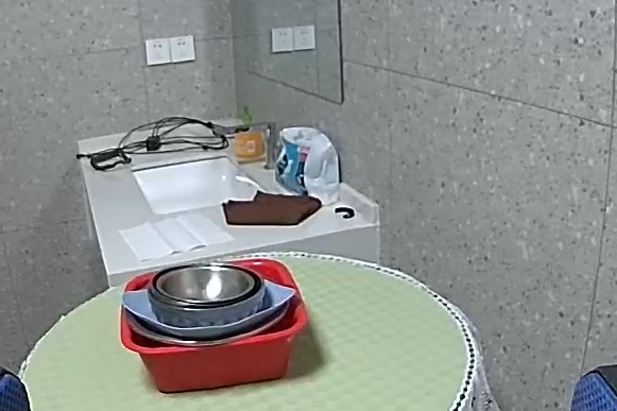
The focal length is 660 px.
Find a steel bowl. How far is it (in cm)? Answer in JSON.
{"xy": [189, 295], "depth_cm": 77.4}
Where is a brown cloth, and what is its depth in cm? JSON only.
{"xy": [271, 208], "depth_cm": 146.5}
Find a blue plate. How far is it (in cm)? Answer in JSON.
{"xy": [277, 295], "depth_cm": 78.3}
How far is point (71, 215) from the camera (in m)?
2.194
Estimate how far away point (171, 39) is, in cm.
215.2
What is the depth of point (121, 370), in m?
0.778
